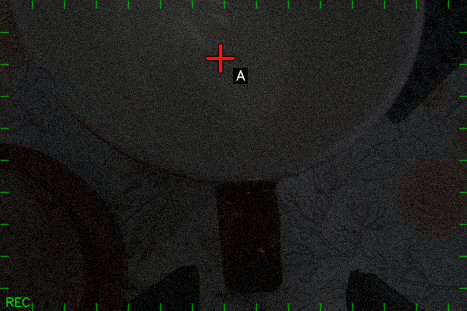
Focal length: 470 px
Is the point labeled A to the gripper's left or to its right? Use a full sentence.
Relative to my fingers, the point labeled A is on my left.
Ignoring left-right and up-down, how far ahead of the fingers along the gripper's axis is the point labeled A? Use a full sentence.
The fingertips would draw even with the point labeled A after a forward move of 0.10 m.
